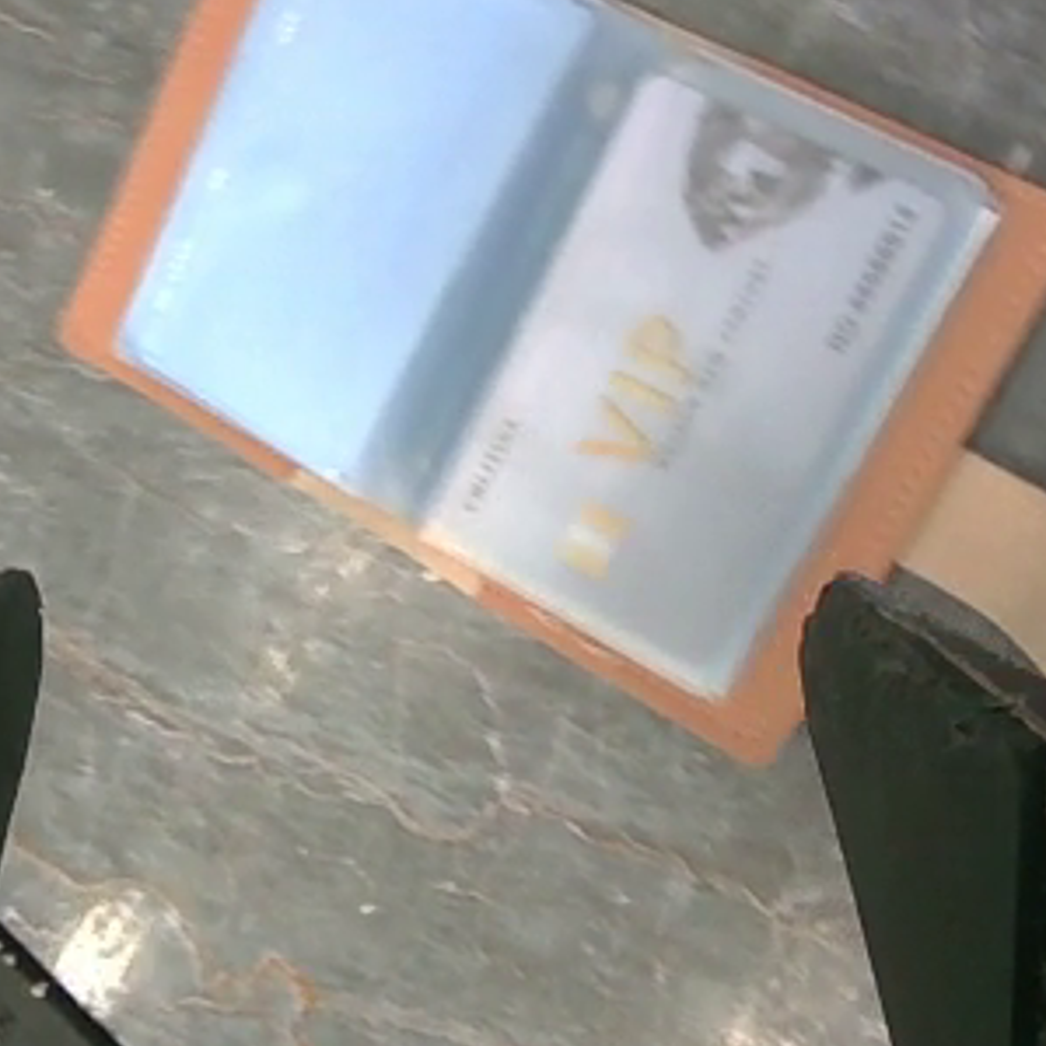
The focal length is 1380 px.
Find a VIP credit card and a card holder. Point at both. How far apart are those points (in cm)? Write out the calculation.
VIP credit card: at (757, 274), depth ~ 22.3 cm
Card holder: at (624, 320), depth ~ 23.1 cm
Difference across the image ~ 2.2 cm
Depth difference = 23.1 - 22.3 = 0.8 cm
Total distance = sqrt(difference across the image**2 + depth difference**2) = sqrt(2.2**2 + 0.8**2) = 2.3 cm
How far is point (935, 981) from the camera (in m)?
0.11
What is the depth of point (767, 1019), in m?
0.24
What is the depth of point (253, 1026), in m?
0.27
